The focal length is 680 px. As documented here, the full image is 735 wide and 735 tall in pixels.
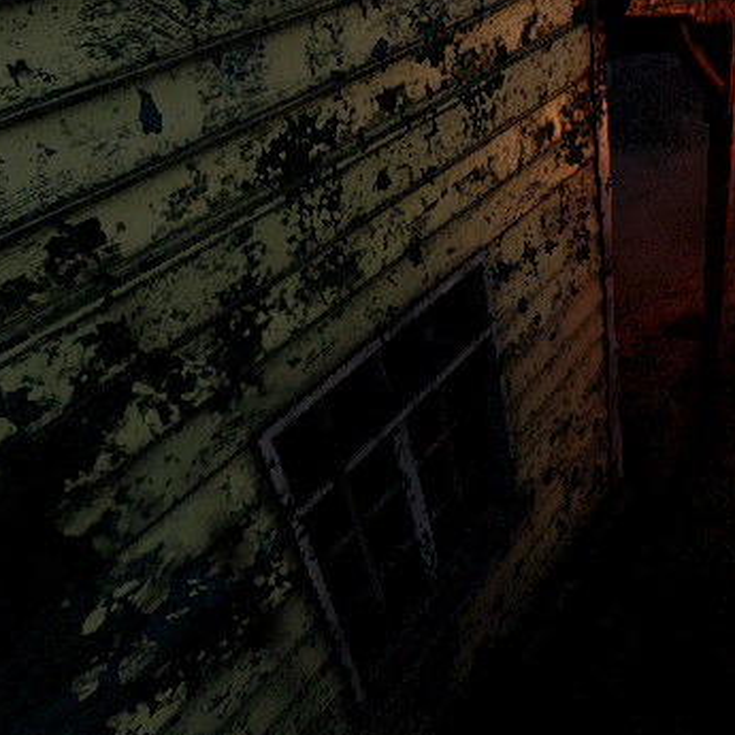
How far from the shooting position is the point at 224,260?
6.34 feet

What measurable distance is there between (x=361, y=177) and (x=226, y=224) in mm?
596

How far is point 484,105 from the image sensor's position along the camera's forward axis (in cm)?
283

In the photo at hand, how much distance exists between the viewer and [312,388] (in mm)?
2288

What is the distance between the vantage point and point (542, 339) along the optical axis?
12.0ft

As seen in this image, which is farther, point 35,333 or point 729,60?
point 729,60

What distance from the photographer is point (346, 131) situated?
2.26m

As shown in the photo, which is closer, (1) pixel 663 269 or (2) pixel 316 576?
(2) pixel 316 576

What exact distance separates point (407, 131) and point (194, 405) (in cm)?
127

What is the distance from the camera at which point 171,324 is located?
1.83 meters

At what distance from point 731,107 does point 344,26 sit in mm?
3809

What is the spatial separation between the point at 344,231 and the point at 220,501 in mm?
984

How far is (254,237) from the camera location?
2005mm

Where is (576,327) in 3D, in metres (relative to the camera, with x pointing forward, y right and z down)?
(3.92, 1.15, -0.22)

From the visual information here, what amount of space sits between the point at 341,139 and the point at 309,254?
0.39m

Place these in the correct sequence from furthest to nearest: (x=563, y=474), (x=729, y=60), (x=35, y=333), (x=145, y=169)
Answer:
(x=729, y=60) > (x=563, y=474) > (x=145, y=169) > (x=35, y=333)

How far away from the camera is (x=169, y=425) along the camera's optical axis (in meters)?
1.87

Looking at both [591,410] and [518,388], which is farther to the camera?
[591,410]

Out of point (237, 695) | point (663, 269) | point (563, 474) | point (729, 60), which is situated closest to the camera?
point (237, 695)

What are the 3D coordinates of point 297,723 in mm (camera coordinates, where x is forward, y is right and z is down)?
(2564, -275, 1373)

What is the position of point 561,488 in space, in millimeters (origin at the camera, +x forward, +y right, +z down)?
(4209, 1162, 742)

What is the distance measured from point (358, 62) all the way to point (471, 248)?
98 centimetres

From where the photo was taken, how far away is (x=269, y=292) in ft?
6.92
